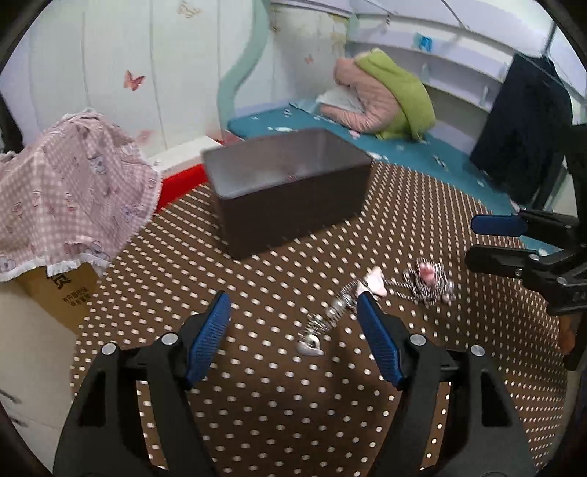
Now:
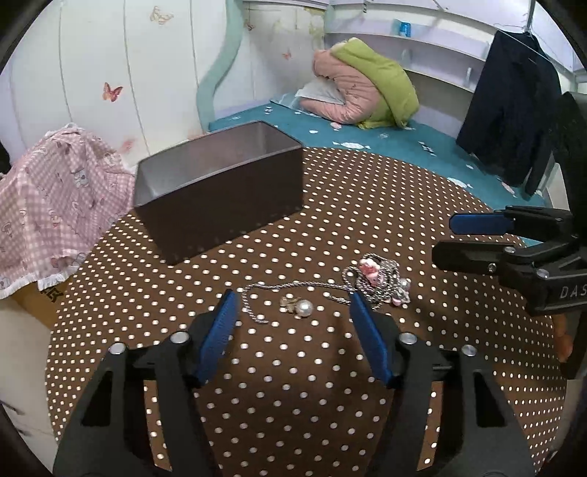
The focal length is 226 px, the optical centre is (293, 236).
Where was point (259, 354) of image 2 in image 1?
[341, 344]
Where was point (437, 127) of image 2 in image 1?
[450, 142]
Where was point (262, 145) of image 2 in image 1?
[321, 154]
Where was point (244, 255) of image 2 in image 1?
[315, 254]
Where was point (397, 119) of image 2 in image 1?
[413, 132]
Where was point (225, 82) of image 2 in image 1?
[247, 82]
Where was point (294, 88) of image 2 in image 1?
[313, 94]
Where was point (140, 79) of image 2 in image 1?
[163, 71]
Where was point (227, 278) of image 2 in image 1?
[301, 275]
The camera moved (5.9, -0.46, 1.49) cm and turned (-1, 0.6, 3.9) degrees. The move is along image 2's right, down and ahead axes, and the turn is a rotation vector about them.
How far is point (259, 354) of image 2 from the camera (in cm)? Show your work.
Same point in image 1: (341, 344)
Lens distortion: too large to triangulate
Depth ≈ 12.9 cm
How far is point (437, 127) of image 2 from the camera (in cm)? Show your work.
Same point in image 1: (450, 142)
Lens distortion: too large to triangulate
Depth ≈ 120.7 cm
